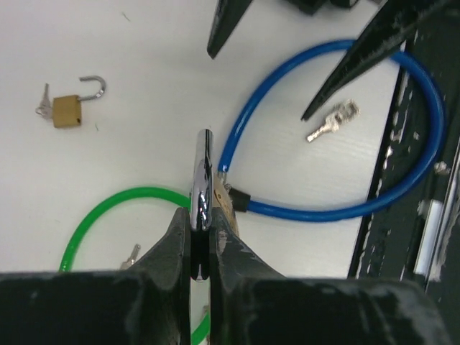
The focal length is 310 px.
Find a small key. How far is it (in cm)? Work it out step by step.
Position in the image: (346, 111)
Endpoints: (307, 139), (356, 104)
Apparent span = sqrt((356 - 307)^2 + (139 - 104)^2) = 60 px
True span: about 5.9 cm
Depth = focal length * true span / apparent span = 310 * 5.9 / 60 = 30.5 cm
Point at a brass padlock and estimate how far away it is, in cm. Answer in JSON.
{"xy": [65, 111], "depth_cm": 36.4}
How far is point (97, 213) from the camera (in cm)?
35.2
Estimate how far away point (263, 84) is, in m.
0.323
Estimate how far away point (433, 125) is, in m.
0.290
